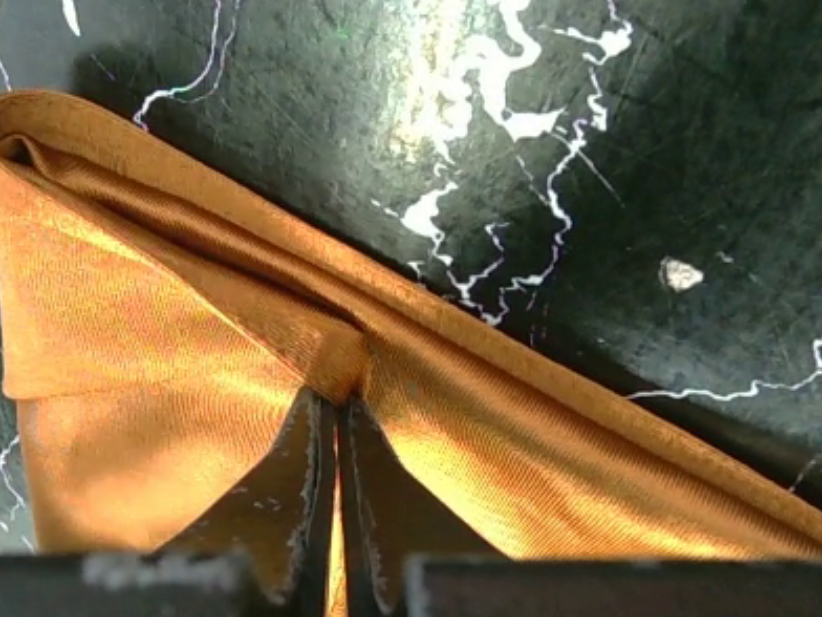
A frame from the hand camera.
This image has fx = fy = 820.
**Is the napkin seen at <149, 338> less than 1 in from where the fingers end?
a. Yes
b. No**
b

